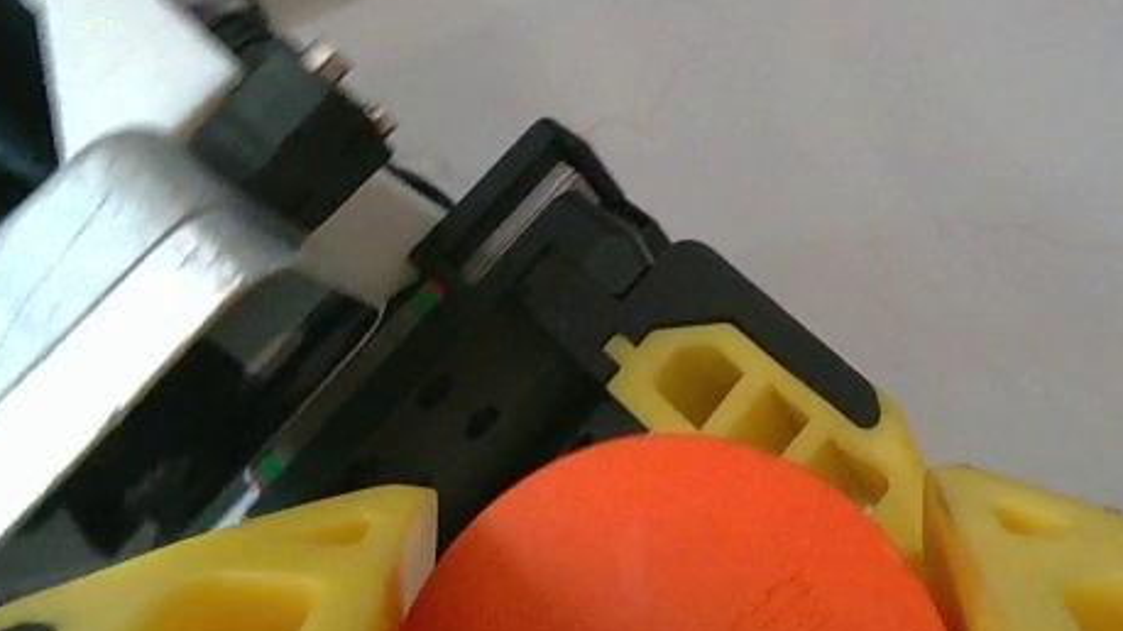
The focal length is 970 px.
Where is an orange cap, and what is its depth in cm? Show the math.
Position in the image: (669, 597)
Endpoints: (419, 599), (928, 599)
Size in pixels = 928 - 419 = 509 px
Real size ≈ 3.7 cm
Depth = focal length * real size / size in pixels = 970 * 3.7 / 509 = 7.1 cm
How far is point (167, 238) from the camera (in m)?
0.089
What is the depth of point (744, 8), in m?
0.566
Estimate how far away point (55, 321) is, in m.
0.087
